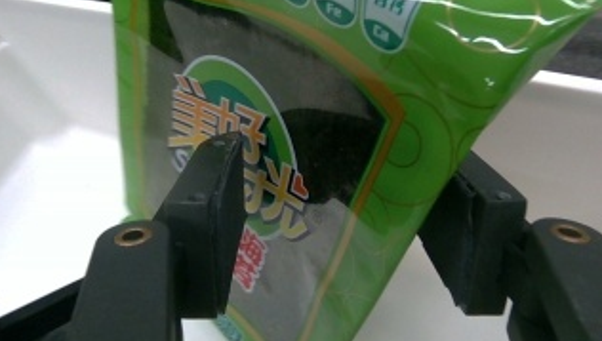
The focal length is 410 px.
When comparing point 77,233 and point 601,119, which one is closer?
point 601,119

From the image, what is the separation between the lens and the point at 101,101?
0.190m

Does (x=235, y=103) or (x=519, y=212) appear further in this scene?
(x=235, y=103)

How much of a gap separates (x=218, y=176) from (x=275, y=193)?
1.9cm

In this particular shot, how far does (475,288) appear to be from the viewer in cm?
7.9

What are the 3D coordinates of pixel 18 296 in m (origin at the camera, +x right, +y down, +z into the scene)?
(-0.119, 0.053, 0.176)

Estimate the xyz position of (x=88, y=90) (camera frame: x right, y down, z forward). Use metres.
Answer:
(-0.096, -0.036, 0.185)

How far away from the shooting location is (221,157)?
8.9cm

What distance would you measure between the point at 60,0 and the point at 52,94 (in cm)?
6.4

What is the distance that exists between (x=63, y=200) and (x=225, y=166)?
15.0cm

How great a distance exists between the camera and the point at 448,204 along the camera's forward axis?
0.279ft

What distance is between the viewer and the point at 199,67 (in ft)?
0.329

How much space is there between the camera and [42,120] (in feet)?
0.683

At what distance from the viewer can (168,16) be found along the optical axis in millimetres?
101

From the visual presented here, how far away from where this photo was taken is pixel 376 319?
153 mm

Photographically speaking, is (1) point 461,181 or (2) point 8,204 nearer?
(1) point 461,181

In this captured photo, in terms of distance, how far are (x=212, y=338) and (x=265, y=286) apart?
0.059m
